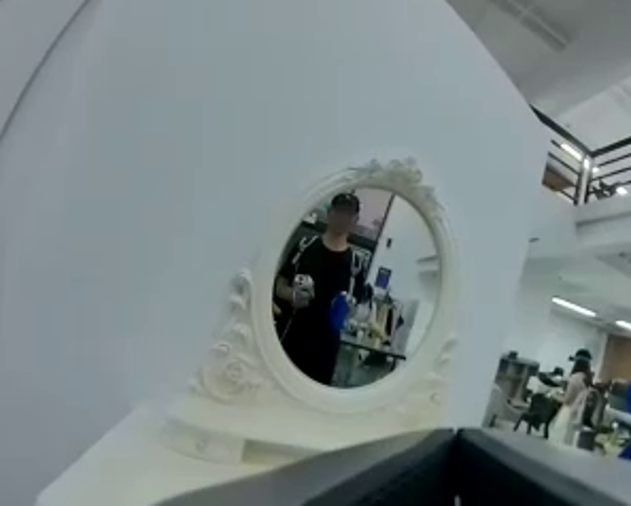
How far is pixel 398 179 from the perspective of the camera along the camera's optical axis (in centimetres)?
85.3

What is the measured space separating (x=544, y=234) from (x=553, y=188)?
608 millimetres

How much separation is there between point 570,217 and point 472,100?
2.639 meters

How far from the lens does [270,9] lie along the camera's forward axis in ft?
2.959

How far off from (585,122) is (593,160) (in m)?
1.443

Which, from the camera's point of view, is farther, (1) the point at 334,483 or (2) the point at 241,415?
(2) the point at 241,415

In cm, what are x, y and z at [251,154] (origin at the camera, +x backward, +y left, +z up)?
(-85.7, 17.0, 25.0)

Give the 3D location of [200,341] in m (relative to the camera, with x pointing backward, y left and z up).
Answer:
(-0.815, 0.288, -0.208)

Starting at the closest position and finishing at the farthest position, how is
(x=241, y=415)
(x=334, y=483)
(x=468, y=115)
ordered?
(x=334, y=483), (x=241, y=415), (x=468, y=115)

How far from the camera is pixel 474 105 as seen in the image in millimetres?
933

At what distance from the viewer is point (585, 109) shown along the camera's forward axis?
3.400 m

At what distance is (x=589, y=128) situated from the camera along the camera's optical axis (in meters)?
3.392

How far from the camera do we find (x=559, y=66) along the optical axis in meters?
3.289

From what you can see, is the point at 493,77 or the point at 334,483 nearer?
the point at 334,483

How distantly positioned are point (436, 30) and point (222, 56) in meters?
0.695

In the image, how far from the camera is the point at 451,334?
834 mm

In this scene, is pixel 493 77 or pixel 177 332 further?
pixel 493 77

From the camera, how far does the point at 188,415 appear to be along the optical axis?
2.391ft

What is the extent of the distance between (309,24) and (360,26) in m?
0.158

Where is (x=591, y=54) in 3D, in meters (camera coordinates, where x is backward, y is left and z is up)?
(-2.768, -3.296, 2.796)

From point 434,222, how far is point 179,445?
83.9 cm

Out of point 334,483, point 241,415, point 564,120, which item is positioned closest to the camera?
point 334,483

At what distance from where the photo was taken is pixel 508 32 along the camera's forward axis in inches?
139.35
